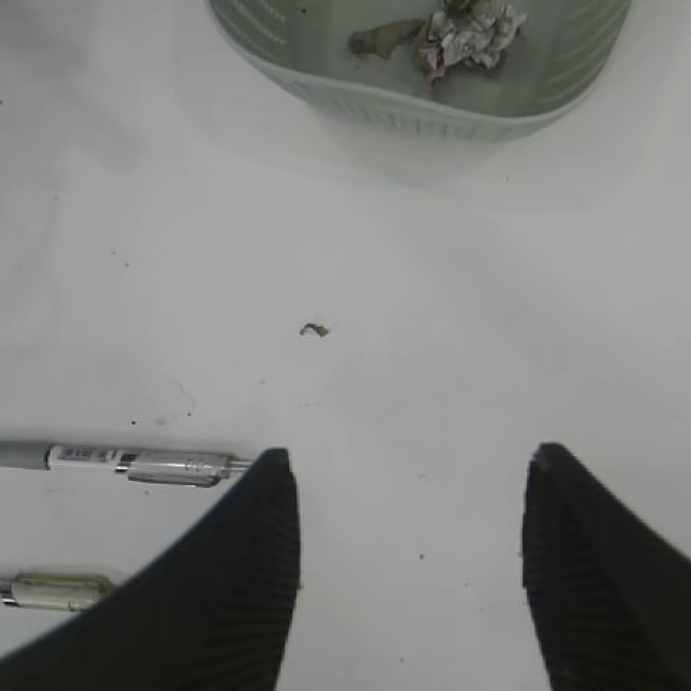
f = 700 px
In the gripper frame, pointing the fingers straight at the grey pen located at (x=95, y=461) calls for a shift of 14.1cm left and 12.4cm down.
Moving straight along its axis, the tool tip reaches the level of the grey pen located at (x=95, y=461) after 17.7cm.
